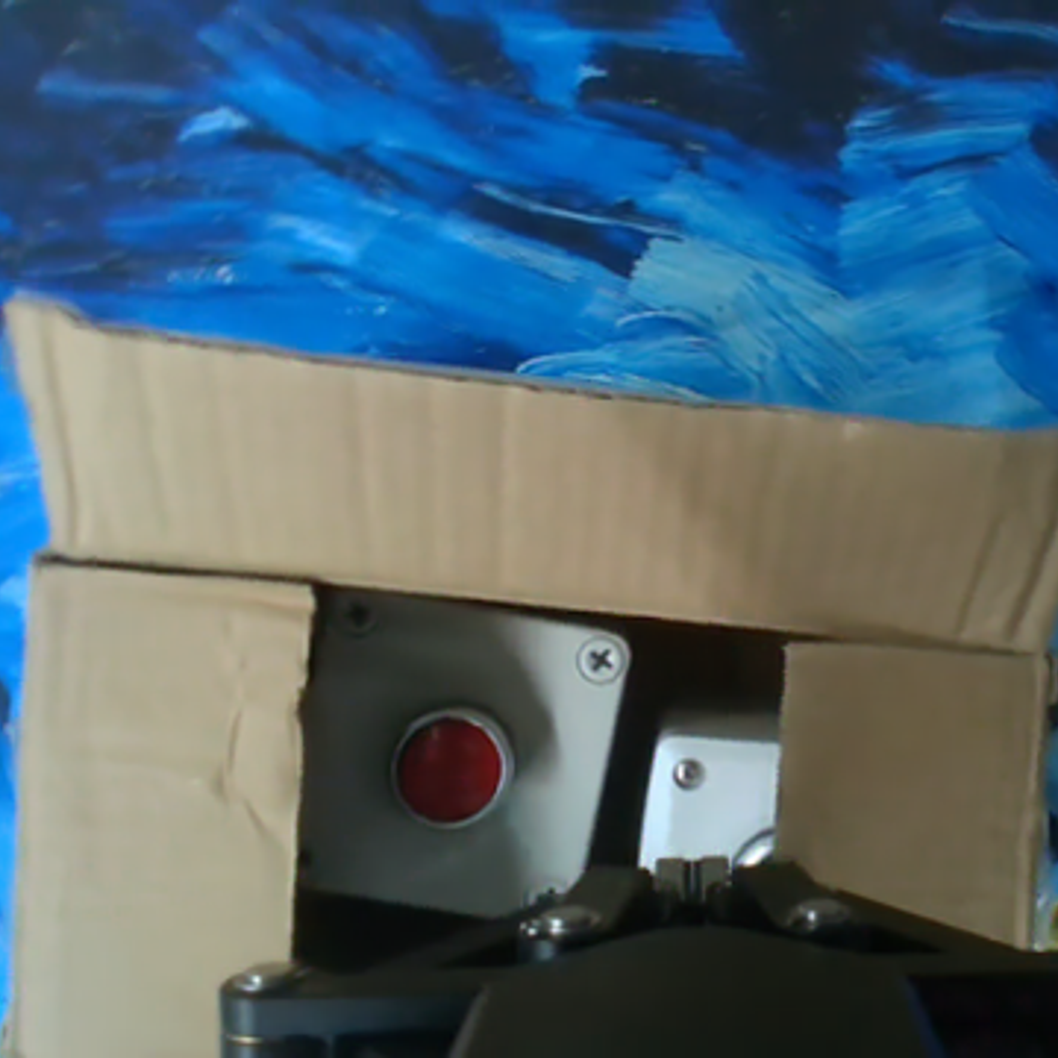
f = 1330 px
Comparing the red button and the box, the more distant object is the red button.
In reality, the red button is 0.026 meters wide.
